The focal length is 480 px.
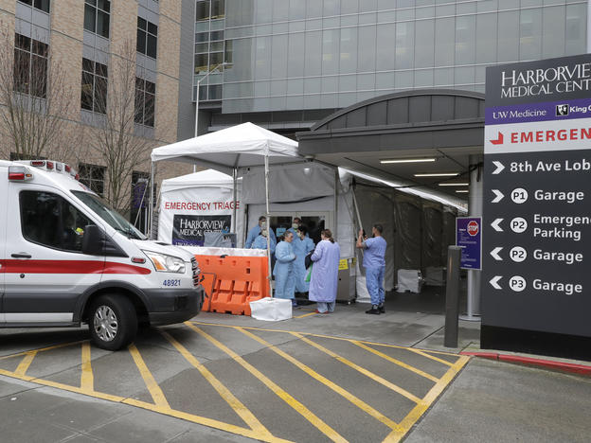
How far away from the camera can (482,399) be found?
505 cm

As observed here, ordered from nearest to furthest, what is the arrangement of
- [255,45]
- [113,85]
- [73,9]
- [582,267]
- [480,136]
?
[582,267] < [480,136] < [113,85] < [73,9] < [255,45]

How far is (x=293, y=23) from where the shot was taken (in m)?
35.3

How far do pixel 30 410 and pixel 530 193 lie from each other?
6504mm

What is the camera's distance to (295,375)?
5.72 m

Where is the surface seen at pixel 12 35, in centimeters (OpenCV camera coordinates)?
(-1208, -796, 2070)

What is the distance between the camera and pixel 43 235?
6426mm

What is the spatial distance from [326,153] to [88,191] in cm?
498

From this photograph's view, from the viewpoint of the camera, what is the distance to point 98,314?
21.3 ft

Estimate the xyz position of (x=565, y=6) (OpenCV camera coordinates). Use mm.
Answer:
(16334, -13012, 28775)

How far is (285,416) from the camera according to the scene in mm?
4478

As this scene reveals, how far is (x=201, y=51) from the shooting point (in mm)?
37764

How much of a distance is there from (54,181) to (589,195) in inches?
282

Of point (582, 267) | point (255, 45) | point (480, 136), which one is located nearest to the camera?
point (582, 267)

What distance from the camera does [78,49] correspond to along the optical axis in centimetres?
2581

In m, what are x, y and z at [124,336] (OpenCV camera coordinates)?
(-2.24, 1.51, 6.33)

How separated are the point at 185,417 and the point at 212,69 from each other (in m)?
35.9

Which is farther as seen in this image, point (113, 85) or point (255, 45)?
point (255, 45)

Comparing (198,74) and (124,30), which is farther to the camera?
(198,74)

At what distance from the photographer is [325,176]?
12.3 meters

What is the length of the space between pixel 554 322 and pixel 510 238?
1.27 m

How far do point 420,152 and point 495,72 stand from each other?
312 cm

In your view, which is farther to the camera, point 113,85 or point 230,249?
point 113,85
